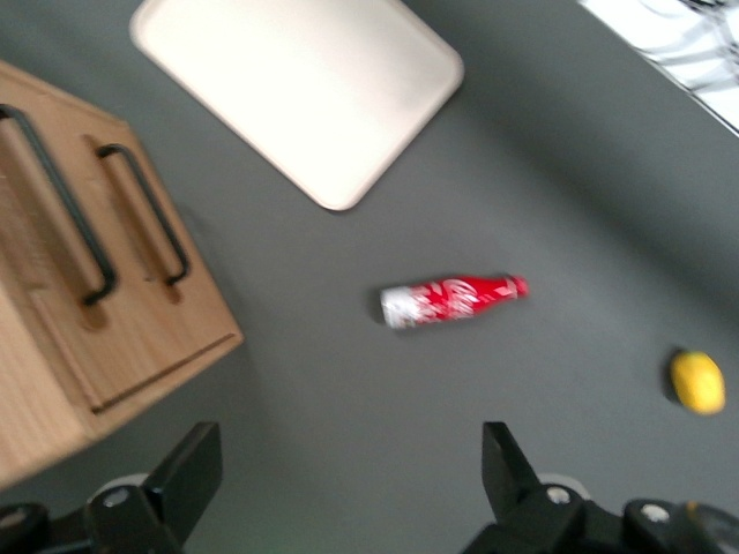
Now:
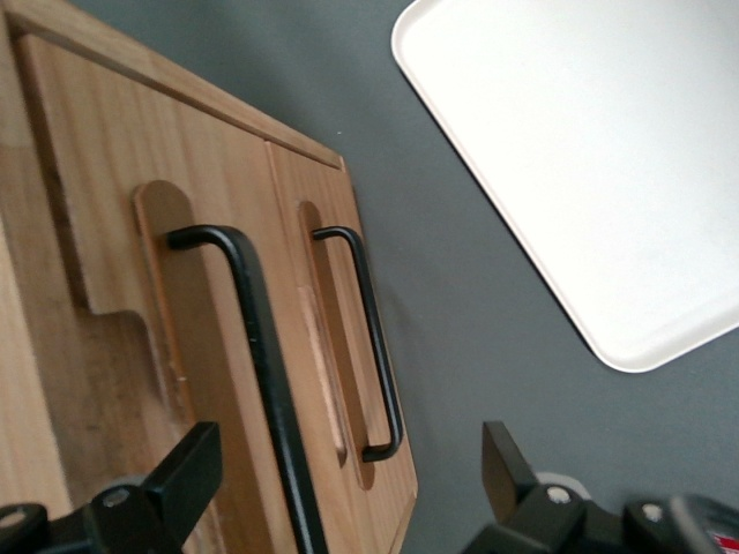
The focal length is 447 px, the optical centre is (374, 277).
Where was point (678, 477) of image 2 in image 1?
[392, 268]
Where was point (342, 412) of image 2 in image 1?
[144, 254]
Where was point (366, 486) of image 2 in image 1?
[175, 301]
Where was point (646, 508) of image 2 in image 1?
on the gripper
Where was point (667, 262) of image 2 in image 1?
[346, 140]
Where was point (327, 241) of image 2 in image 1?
[111, 159]
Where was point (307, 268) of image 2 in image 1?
[96, 171]
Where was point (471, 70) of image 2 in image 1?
[197, 47]
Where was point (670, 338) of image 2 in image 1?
[361, 185]
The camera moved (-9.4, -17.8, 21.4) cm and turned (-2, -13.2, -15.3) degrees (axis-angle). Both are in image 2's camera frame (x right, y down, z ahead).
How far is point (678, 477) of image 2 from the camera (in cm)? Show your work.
Match in image 1: (392, 268)
Lens distortion: small
Without the rotation = (392, 268) rotated by (2, 13.2, 15.3) degrees = (501, 271)
Disparity in y = 271 - 477 = -206 px
Pixels from centre = 271 - 277 = -6 px
Depth = (focal length × move down - pixels from centre × move ahead) / disparity = (447 × (-17.8) - (-6) × 21.4) / (-206) = (-7956.6 - (-128.4)) / (-206) = -7828.2 / (-206) = 38.0 cm
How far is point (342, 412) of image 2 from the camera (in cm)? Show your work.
Match in image 1: (144, 254)
Lens distortion: small
Without the rotation = (144, 254) rotated by (2, 13.2, 15.3) degrees = (275, 199)
Disparity in y = 199 - 412 = -213 px
Pixels from centre = 199 - 277 = -78 px
Depth = (focal length × move down - pixels from centre × move ahead) / disparity = (447 × (-17.8) - (-78) × 21.4) / (-213) = (-7956.6 - (-1669.2)) / (-213) = -6287.4 / (-213) = 29.5 cm
